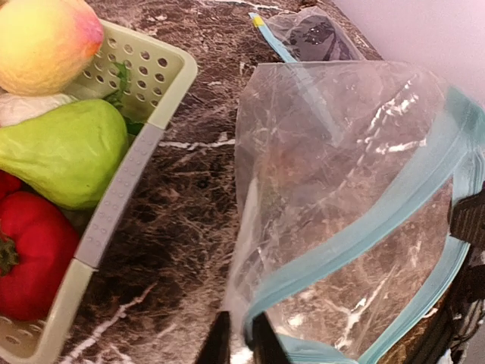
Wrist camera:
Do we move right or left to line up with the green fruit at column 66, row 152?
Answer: left
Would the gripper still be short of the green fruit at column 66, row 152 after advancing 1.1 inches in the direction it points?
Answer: Yes.
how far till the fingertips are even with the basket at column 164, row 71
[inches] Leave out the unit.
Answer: 5.0
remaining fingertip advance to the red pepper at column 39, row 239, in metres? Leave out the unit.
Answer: 0.021
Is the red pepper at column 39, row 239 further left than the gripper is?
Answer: Yes.
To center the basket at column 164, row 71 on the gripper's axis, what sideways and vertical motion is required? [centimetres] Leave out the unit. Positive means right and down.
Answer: (-5.6, -9.1)
